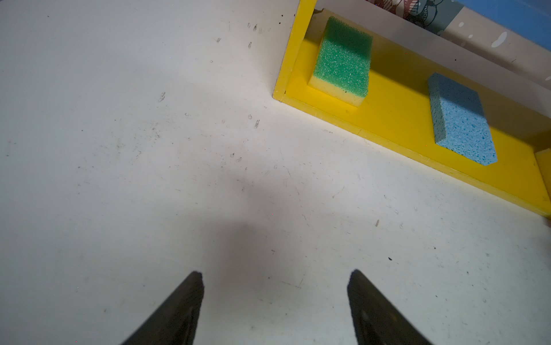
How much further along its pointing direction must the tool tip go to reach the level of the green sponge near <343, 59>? Around 0.204 m to go.
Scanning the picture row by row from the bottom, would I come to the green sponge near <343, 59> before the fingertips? No.
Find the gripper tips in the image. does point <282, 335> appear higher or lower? Point <282, 335> is lower in the image.
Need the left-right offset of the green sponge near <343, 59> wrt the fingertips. Something like 0.084 m right.
